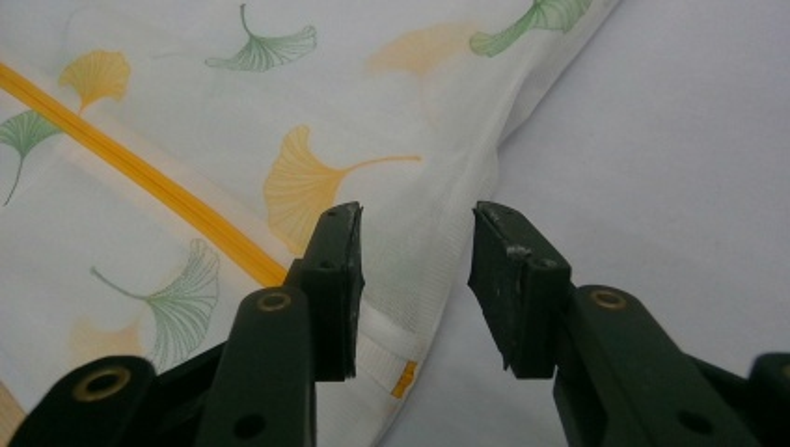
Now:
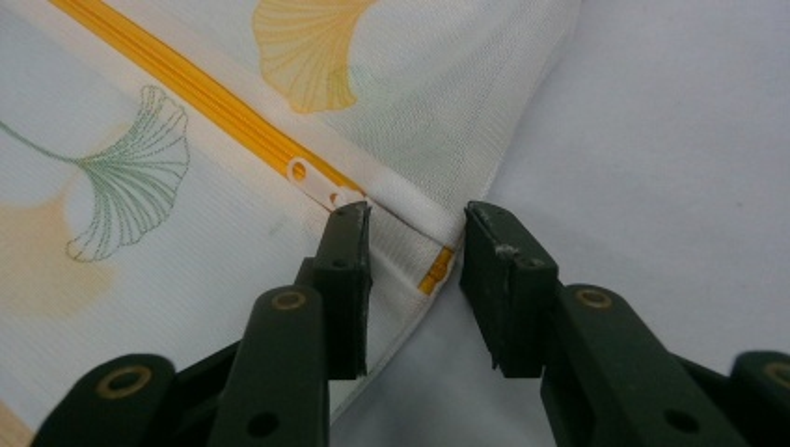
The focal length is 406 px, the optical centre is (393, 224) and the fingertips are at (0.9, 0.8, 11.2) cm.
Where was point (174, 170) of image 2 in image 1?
[209, 302]
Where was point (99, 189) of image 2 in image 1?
[160, 318]
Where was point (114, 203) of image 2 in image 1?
[170, 329]
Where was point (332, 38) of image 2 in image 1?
[320, 198]
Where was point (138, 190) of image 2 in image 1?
[187, 319]
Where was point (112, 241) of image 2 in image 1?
[169, 359]
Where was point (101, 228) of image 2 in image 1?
[161, 349]
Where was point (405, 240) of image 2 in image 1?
[380, 359]
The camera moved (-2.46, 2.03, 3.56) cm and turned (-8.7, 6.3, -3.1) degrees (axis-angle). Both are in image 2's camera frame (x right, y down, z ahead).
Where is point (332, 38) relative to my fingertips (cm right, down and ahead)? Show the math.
In image 1: (320, 198)
Lens distortion: small
Corrected for the turn = (320, 198) rotated by (8.7, -6.3, 3.1) degrees = (274, 128)
Shift in y = 128 - 38 = 90 px
Pixels from centre = 128 - 224 = -96 px
Depth = (focal length * move down - pixels from centre * move ahead) / shift = (406 * 2.03 - (-96) * 3.56) / 90 = (824.18 - (-341.76)) / 90 = 1165.94 / 90 = 13.0 cm
Right of the camera = (x - centre x) * depth / focal length = (332 - 393) * 13.0 / 406 = -2.0 cm
Down from the camera = (y - centre y) * depth / focal length = (38 - 224) * 13.0 / 406 = -6.0 cm
Offset = (right, down, depth) - fingertips = (-2.0, -6.0, 13.0) - (0.9, 0.8, 11.2) = (-2.9, -6.8, 1.8) cm
Would closing now pinch that exact spot? no
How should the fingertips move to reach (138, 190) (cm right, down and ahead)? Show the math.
In image 1: (187, 319)
Lens distortion: small
Corrected for the turn = (187, 319) rotated by (8.7, -6.3, 3.1) degrees = (129, 247)
Shift in y = 247 - 190 = 57 px
Pixels from centre = 247 - 224 = 23 px
Depth = (focal length * move down - pixels from centre * move ahead) / shift = (406 * 2.03 - 23 * 3.56) / 57 = (824.18 - 81.88) / 57 = 742.3 / 57 = 13.0 cm
Right of the camera = (x - centre x) * depth / focal length = (138 - 393) * 13.0 / 406 = -8.2 cm
Down from the camera = (y - centre y) * depth / focal length = (190 - 224) * 13.0 / 406 = -1.1 cm
Offset = (right, down, depth) - fingertips = (-8.2, -1.1, 13.0) - (0.9, 0.8, 11.2) = (-9.1, -1.9, 1.8) cm
Would closing now pinch that exact spot? no
